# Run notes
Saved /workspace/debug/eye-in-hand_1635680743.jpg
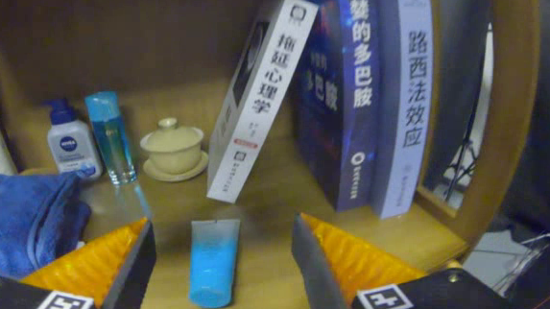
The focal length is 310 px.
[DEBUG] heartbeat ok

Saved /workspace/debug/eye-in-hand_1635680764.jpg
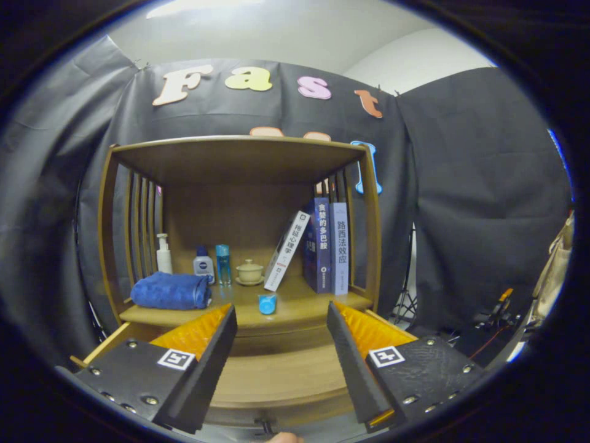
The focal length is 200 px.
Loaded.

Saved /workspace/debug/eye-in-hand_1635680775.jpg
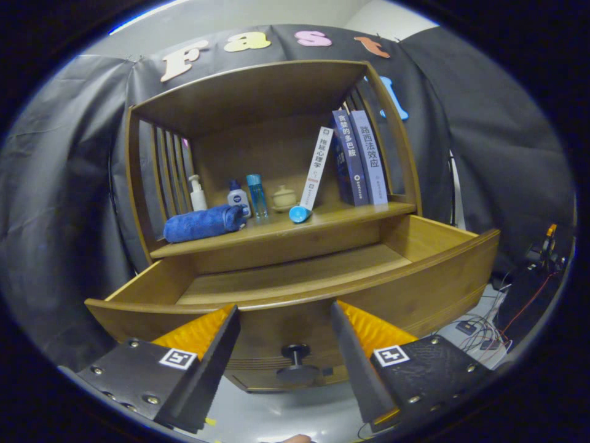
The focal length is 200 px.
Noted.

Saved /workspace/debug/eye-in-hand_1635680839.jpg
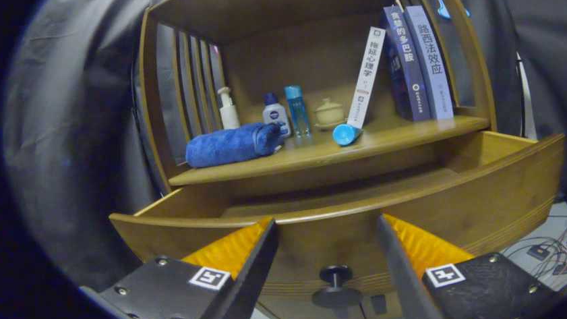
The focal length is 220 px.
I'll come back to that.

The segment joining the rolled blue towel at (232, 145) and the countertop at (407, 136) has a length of 28 centimeters.
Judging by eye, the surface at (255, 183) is 50 centimeters from the camera.
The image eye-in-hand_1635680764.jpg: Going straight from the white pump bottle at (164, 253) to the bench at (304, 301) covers 42 centimeters.
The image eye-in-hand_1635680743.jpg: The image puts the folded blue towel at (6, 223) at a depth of 21 centimeters.
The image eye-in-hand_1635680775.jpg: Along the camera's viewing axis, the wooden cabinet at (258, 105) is 49 centimeters out.
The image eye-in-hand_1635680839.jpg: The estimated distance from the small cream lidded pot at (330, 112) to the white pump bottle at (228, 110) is 26 centimeters.
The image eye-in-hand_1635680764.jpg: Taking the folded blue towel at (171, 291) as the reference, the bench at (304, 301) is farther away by 9 centimeters.
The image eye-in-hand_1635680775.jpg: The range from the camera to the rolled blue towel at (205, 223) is 38 centimeters.
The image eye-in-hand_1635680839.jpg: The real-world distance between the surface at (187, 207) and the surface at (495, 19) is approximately 126 centimeters.
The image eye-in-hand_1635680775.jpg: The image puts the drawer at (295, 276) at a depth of 40 centimeters.
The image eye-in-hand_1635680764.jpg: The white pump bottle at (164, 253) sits 49 centimeters from the camera.
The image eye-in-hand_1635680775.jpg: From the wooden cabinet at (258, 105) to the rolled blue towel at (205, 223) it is 42 centimeters.
